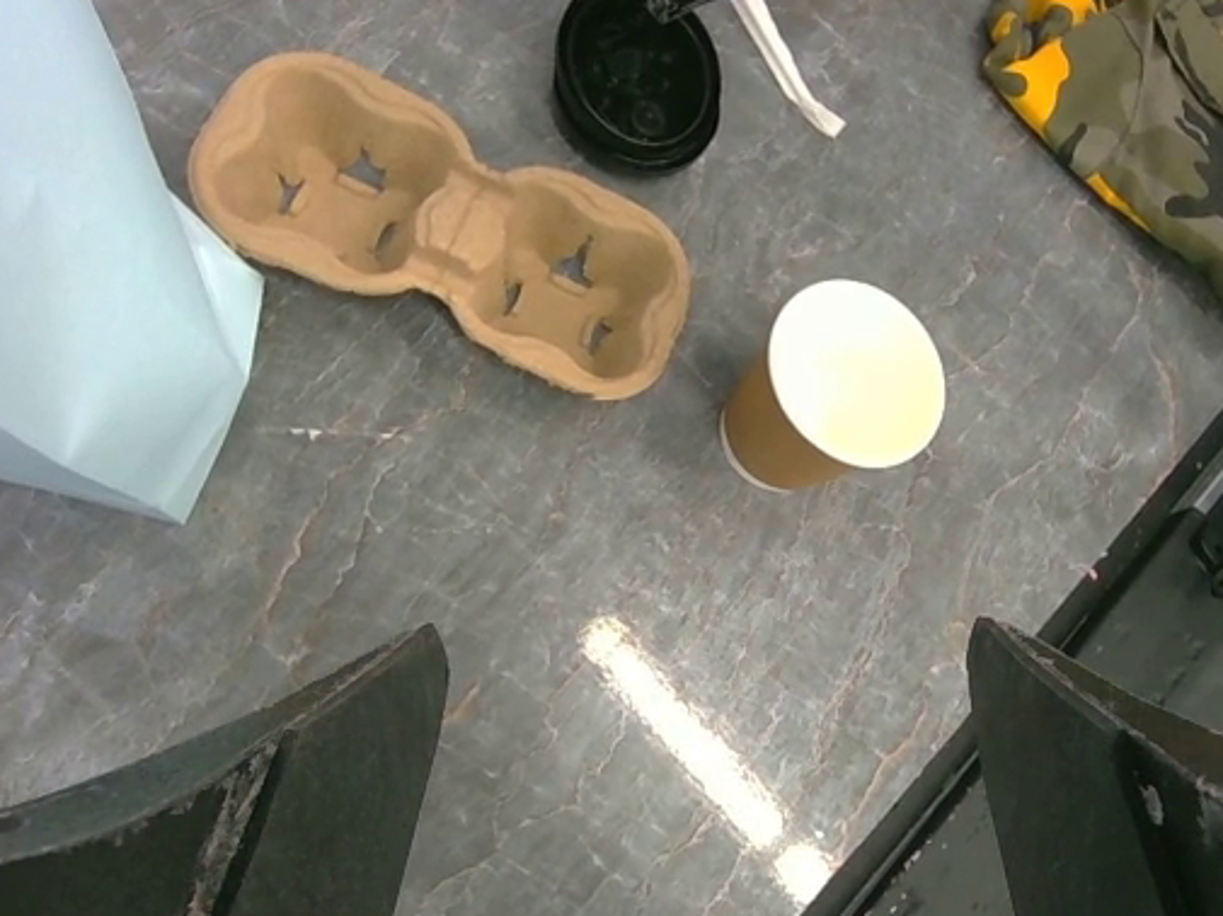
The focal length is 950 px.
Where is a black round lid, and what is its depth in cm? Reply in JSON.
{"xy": [638, 78], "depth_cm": 50.6}
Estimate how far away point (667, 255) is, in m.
0.459
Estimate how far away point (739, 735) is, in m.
0.462
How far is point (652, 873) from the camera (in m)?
0.431
